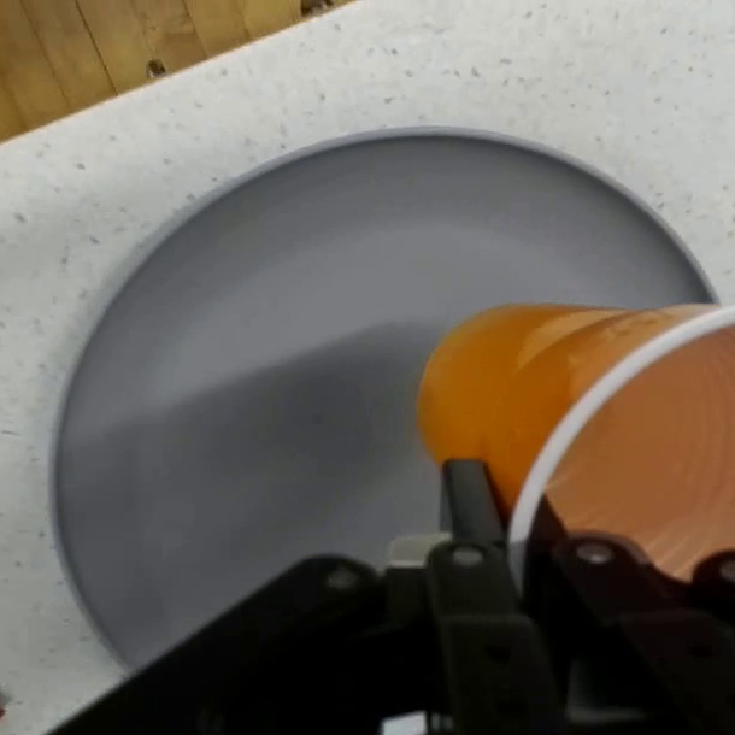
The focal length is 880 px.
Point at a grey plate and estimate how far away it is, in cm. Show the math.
Location: (245, 465)
Edges: (70, 570), (567, 158)
Size in pixels = √((567 − 70)² + (570 − 158)²) = 646 px
Actual size ≈ 23.0 cm
Distance from the camera = focal length × actual size / size in pixels = 880 × 23.0 / 646 = 31.3 cm
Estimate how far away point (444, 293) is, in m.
0.32
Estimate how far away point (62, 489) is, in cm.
31.6
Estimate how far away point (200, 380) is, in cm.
31.7
